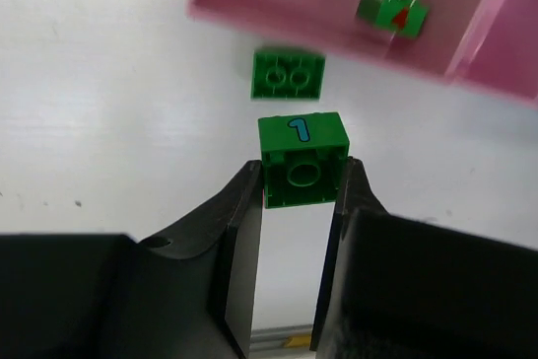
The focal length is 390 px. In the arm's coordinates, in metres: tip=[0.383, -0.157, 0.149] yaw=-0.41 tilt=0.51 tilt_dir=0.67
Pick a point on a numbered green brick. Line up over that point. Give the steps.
Numbered green brick: pixel (302, 160)
Where the gripper would land: (277, 172)
Gap right in the image ≈ 0.007 m
Gap up in the image ≈ 0.009 m
Image right, in the arm's axes = (cos(yaw), sin(yaw)) = (cos(-0.41), sin(-0.41)) = (0.917, -0.399)
Image up, in the arm's axes = (-sin(yaw), cos(yaw)) = (0.399, 0.917)
Move = gap right · image right + gap up · image up = 0.007 · (0.917, -0.399) + 0.009 · (0.399, 0.917) = (0.010, 0.005) m
Target = tip + move = (0.383, -0.157) + (0.010, 0.005) = (0.393, -0.152) m
Distance to move = √(0.010² + 0.005²) = 0.011 m
Lined up to begin with (within 0.02 m)? 0.011 < 0.02, so yes
